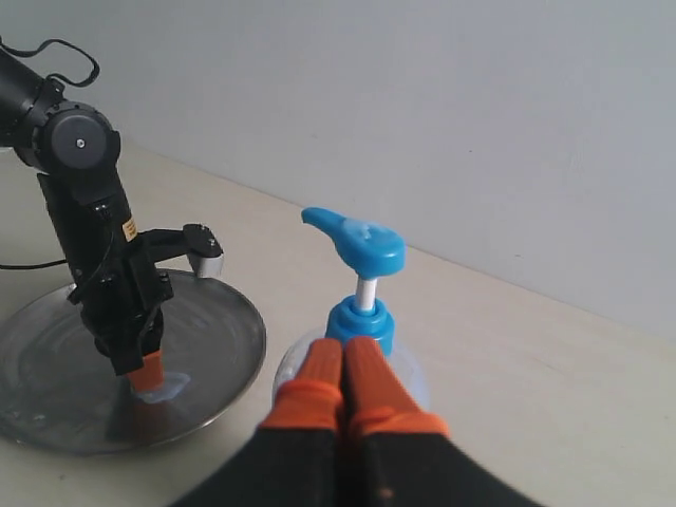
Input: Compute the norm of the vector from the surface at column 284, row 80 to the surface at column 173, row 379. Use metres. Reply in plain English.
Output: The distance of the surface at column 284, row 80 from the surface at column 173, row 379 is about 0.455m.
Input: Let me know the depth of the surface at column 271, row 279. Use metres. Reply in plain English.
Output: Along the camera's viewing axis, the surface at column 271, row 279 is 0.665m out.
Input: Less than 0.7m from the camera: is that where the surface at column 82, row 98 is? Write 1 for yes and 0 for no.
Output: 0
